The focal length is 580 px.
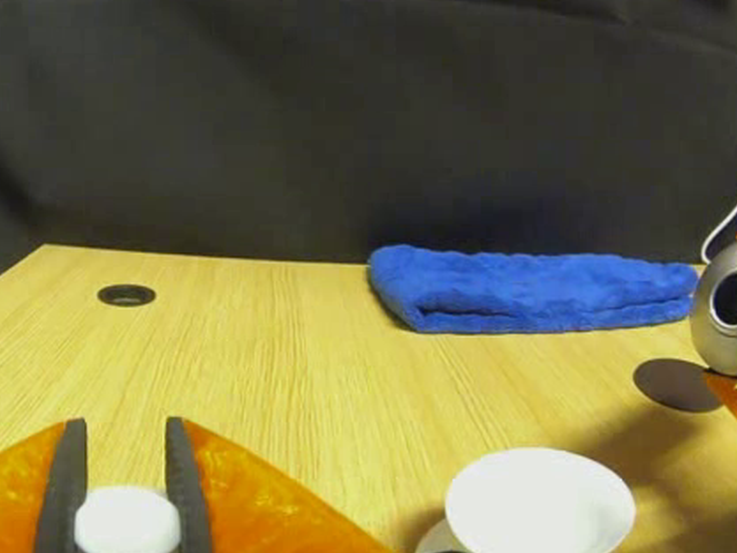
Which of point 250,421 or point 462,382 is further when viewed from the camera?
point 462,382

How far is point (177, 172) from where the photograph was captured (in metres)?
0.601

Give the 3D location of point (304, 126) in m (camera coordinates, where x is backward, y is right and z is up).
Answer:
(-0.600, -0.064, 0.185)

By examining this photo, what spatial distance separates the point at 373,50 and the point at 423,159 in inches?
5.82

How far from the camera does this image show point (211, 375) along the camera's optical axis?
1.319ft

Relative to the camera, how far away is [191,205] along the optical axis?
0.627 metres

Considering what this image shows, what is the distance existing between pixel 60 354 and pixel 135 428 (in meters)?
0.122

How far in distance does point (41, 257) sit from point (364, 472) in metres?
0.490

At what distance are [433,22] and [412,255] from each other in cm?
29.2

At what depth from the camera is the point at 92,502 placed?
0.335ft

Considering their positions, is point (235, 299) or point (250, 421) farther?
point (235, 299)

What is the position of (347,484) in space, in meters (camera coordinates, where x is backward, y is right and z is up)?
(-0.302, -0.001, -0.131)

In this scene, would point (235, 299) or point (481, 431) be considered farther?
point (235, 299)

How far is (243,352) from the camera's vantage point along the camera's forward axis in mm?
450

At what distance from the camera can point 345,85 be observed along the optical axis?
0.582m

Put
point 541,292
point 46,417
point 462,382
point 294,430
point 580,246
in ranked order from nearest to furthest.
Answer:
point 46,417 → point 294,430 → point 462,382 → point 541,292 → point 580,246

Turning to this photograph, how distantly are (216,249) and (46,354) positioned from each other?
12.32 inches

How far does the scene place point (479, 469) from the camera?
0.238 metres

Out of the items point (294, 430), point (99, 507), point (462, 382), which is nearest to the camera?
point (99, 507)

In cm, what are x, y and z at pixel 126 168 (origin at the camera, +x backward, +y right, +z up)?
(-58.7, -27.2, 13.9)

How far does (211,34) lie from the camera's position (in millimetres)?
527

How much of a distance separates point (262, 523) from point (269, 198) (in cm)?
56.5

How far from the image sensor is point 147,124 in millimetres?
564
